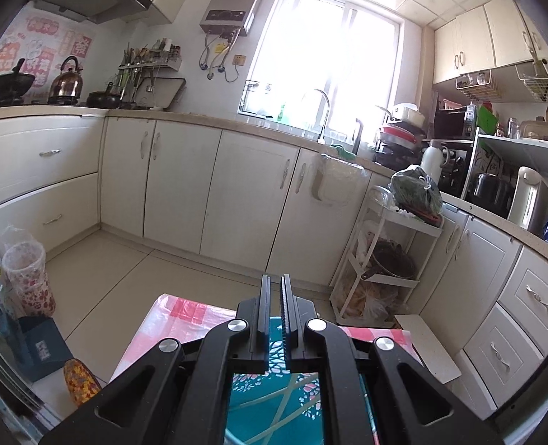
How far away from the viewer does pixel (346, 164) sit in centimetres?
Answer:
84.1
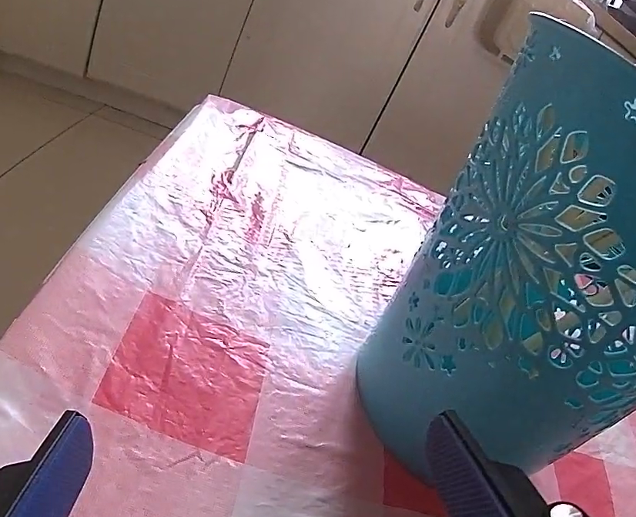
How far away from the viewer does pixel (242, 496) sit in centimetres?
Answer:
13.7
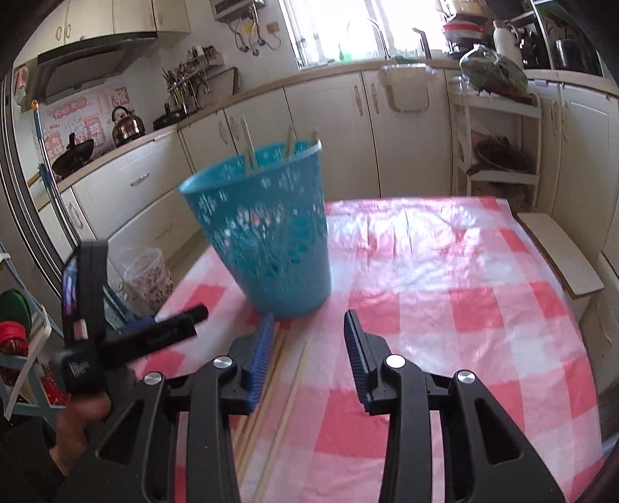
How far away from the viewer does pixel (214, 85) sit in centimetres?
Answer:
133.4
